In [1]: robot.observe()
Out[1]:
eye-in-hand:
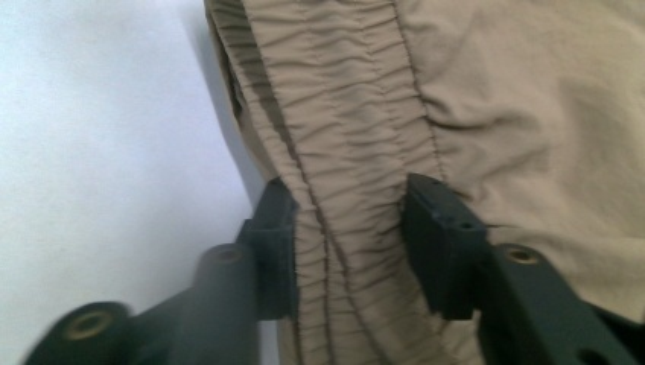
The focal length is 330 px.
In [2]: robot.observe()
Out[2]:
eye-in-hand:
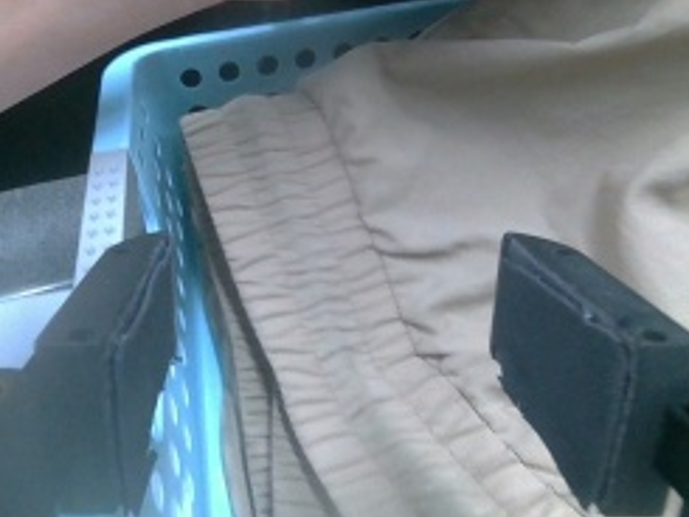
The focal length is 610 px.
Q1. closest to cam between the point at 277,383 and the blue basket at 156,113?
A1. the point at 277,383

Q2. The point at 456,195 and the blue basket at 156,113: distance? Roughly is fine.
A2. 114 mm

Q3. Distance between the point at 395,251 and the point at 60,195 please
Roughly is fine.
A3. 1299 mm

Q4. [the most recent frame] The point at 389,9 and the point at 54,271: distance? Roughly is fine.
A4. 1124 mm

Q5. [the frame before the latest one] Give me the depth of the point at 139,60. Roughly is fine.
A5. 122 mm

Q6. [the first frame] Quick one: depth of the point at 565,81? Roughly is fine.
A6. 135 mm

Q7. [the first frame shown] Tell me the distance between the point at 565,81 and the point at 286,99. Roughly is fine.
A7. 120 mm

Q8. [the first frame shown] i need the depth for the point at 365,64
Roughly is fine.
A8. 99 mm

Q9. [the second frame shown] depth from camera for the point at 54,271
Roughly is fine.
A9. 1175 mm

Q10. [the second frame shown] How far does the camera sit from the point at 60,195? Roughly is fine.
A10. 1318 mm

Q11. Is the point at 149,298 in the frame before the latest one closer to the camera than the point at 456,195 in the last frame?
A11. yes

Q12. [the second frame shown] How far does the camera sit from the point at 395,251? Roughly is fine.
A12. 208 mm

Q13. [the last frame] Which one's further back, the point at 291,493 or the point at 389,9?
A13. the point at 389,9

